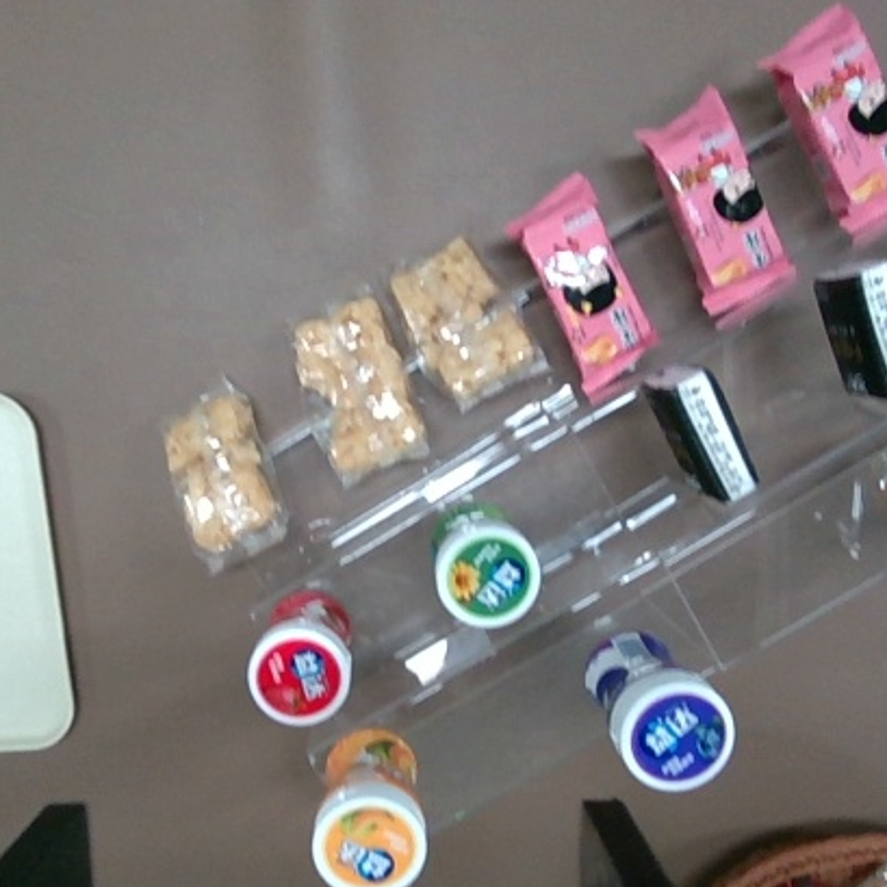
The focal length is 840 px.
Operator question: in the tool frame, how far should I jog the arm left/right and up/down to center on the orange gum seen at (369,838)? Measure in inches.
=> left: 0.1 in, down: 5.0 in
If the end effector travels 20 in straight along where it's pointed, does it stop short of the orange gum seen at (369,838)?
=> no
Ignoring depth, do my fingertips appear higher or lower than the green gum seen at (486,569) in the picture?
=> lower
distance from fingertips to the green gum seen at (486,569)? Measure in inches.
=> 11.5 in
